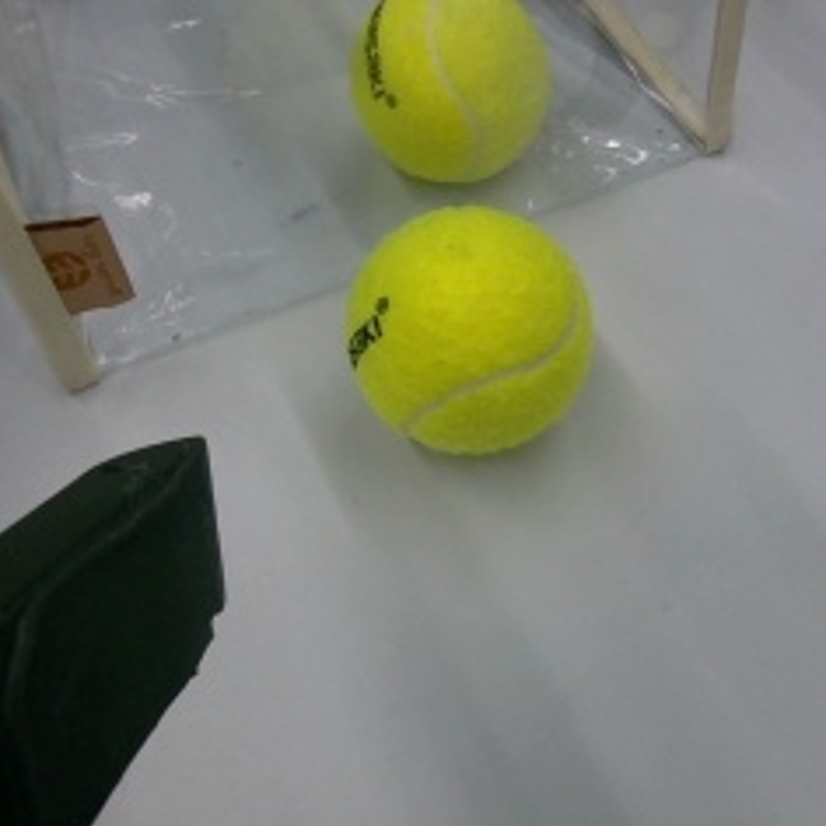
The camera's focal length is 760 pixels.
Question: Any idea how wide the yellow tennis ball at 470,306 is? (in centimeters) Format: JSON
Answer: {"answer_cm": 6.0}

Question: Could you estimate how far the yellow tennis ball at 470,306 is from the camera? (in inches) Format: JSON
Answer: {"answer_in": 6.9}

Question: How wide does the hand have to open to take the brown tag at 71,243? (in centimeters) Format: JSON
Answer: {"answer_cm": 1.7}

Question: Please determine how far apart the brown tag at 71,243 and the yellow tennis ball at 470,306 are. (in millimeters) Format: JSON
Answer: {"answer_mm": 105}

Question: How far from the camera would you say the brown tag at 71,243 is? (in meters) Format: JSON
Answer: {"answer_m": 0.192}

